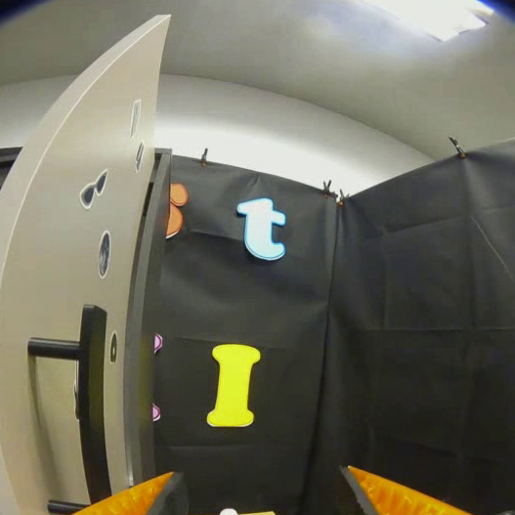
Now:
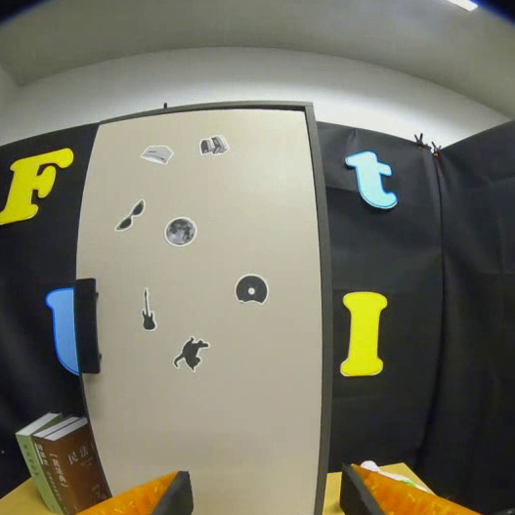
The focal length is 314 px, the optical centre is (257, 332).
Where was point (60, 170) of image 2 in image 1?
out of view
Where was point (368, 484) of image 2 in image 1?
on the gripper
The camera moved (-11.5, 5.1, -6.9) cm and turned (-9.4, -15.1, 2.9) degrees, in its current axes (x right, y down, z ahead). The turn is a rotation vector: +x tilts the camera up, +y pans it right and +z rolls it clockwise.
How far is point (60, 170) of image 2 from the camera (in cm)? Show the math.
Match in image 1: out of view, so can't triangulate
Depth by eye ≈ 73.7 cm
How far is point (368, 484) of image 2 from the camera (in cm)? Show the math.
Match in image 1: it moves with the camera, so can't triangulate
Depth by eye ≈ 11.8 cm
